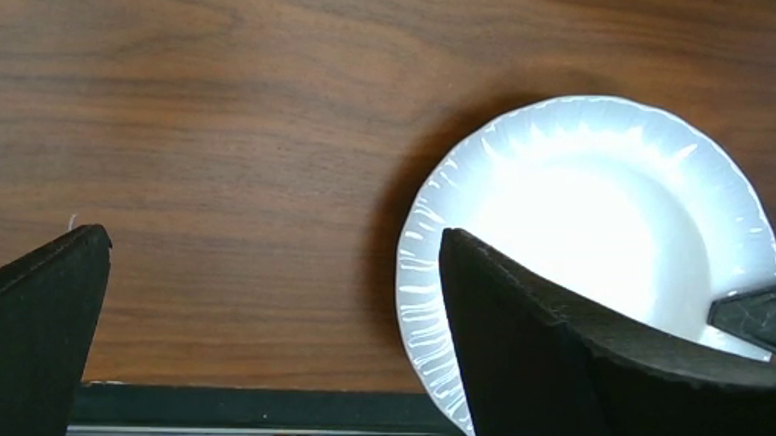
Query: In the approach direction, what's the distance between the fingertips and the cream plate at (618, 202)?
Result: 10.1 cm forward.
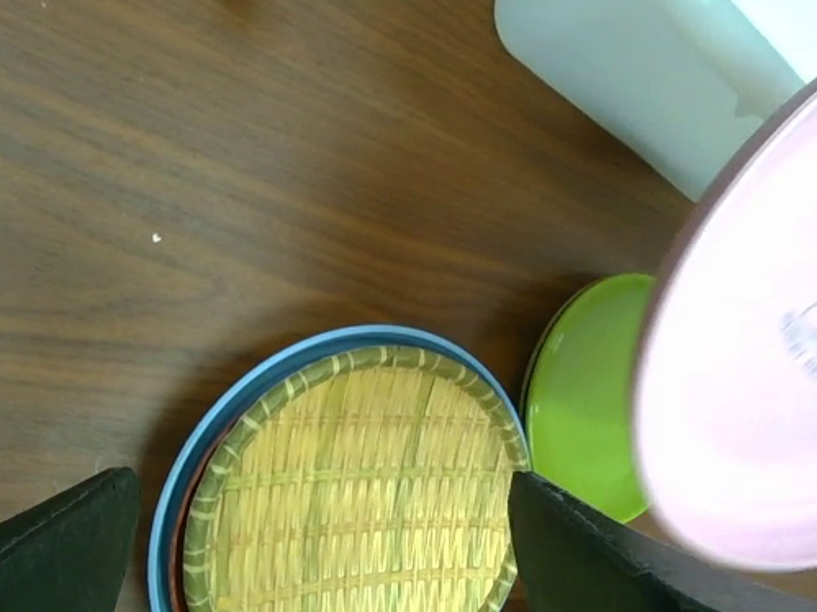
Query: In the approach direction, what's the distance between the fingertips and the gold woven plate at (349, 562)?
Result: 5.7 cm forward.
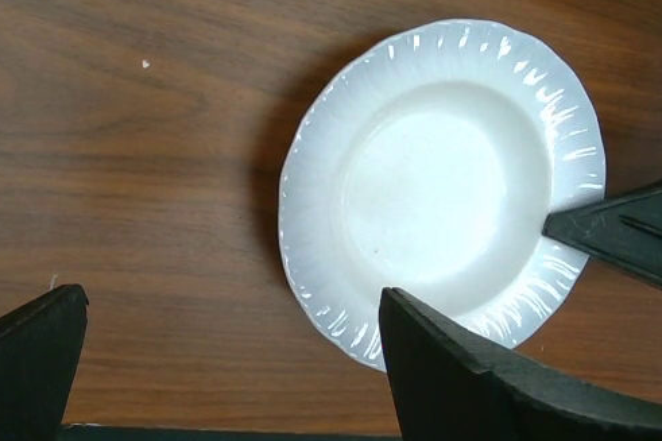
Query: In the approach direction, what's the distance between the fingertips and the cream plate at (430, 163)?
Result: 13.1 cm forward.
